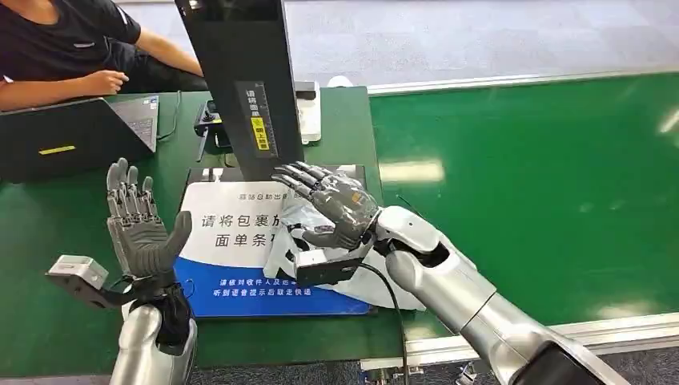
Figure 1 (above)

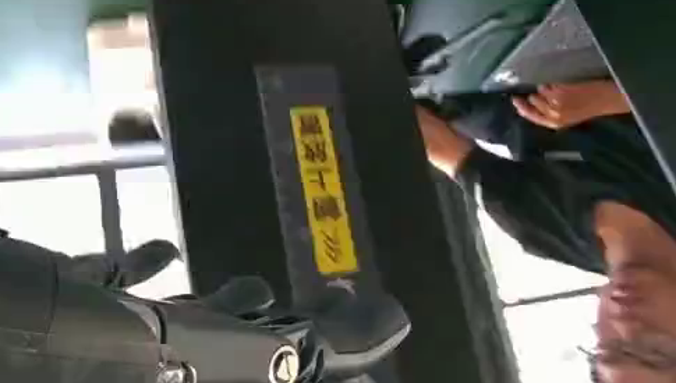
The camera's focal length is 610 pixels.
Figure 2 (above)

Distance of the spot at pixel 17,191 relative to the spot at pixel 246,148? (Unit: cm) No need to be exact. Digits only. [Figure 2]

246

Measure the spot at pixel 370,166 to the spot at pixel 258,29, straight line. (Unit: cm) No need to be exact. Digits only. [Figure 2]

10

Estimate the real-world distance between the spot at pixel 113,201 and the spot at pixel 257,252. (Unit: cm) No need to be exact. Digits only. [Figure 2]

241

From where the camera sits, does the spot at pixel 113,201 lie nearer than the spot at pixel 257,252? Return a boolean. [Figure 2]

False

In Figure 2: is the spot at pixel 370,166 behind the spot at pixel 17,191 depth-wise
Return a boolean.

False

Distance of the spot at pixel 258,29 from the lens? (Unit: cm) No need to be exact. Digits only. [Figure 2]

35

